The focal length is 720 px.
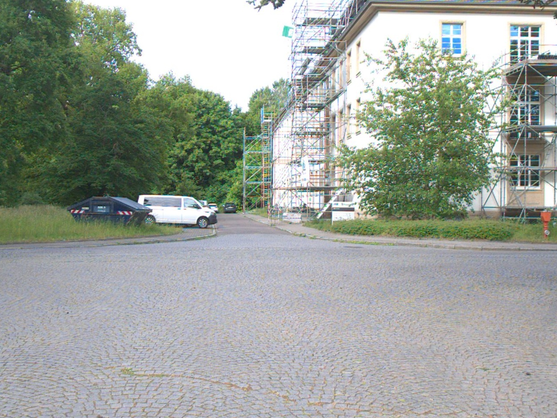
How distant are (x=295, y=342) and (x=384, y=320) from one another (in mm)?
2030

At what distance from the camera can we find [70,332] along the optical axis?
830cm

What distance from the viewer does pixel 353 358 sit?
7.05 meters

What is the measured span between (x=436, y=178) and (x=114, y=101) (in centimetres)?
3495

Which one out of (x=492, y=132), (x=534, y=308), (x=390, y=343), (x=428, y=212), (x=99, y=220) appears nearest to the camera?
(x=390, y=343)

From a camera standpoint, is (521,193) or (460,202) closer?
(460,202)

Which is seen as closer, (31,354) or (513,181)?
(31,354)

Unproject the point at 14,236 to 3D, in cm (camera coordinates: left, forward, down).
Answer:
(1017, 2724, 100)

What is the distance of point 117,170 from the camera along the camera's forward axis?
61.1m

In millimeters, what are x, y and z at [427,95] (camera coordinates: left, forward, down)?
(-6715, 32548, -4886)

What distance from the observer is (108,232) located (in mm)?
30117

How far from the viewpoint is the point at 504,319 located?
32.7 ft

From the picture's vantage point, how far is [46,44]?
51.4 m

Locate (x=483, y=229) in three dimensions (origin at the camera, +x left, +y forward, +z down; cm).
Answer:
(-823, 2925, 80)

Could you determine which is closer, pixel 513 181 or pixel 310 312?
pixel 310 312

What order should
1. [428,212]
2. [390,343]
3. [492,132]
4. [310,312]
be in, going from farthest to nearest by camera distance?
[492,132], [428,212], [310,312], [390,343]

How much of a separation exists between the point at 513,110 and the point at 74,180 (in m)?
38.4

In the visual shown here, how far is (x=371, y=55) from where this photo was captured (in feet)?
137

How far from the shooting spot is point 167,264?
17.1m

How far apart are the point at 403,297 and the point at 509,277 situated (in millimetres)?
4790

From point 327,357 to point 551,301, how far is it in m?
6.21

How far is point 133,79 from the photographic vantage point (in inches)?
2773

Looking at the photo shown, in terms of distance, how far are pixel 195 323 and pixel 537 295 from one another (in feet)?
21.4
